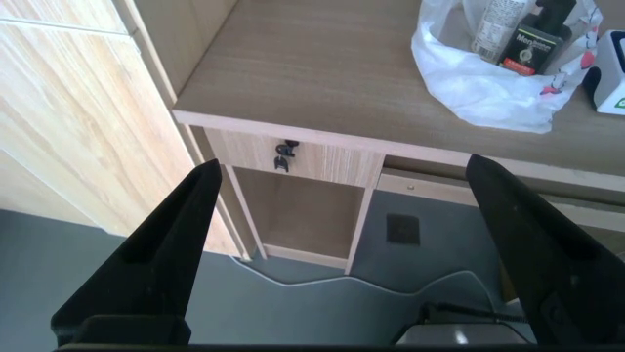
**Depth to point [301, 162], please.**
approximately 54.5 cm

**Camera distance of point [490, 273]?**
approximately 107.1 cm

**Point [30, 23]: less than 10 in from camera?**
no

